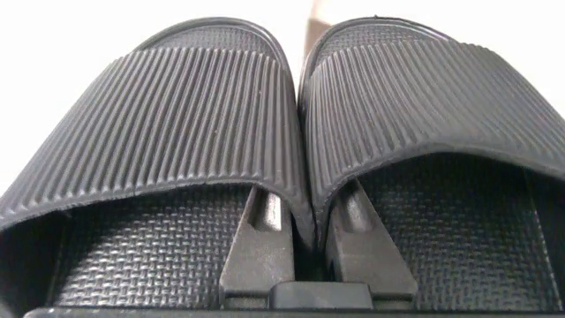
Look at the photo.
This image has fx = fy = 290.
Operator: Can you tell how far the surface at (204, 41) is from the camera? (in cm) Return JSON.
Robot: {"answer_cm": 14.3}
Operator: Please tell me the depth of the surface at (322, 13) as seen from the camera. (in cm) Return JSON.
Robot: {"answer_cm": 45.2}
Operator: Check whether the distance from the camera to the surface at (302, 31) exceeds 100 cm. Return JSON.
Robot: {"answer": false}
Operator: What's the z-distance of the surface at (185, 30) from the camera? (in cm) Return JSON.
Robot: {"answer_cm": 14.7}
